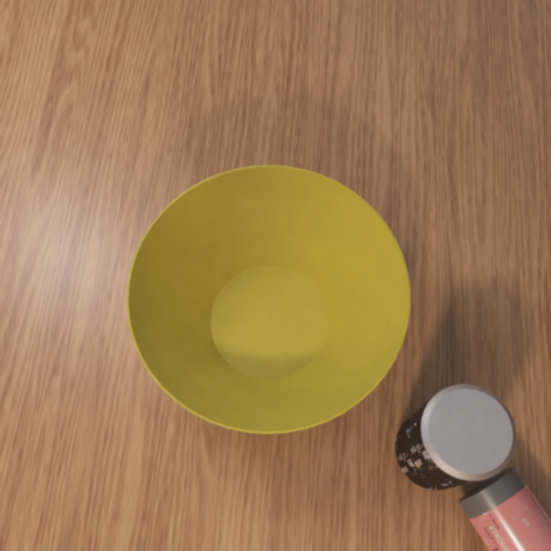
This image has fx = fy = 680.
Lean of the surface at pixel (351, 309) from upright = 36 degrees
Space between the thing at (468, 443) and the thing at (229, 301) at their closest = 36 millimetres
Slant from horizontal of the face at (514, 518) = 8 degrees
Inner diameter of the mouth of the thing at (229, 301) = 222 millimetres
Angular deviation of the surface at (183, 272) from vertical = 35 degrees
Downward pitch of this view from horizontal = 69 degrees
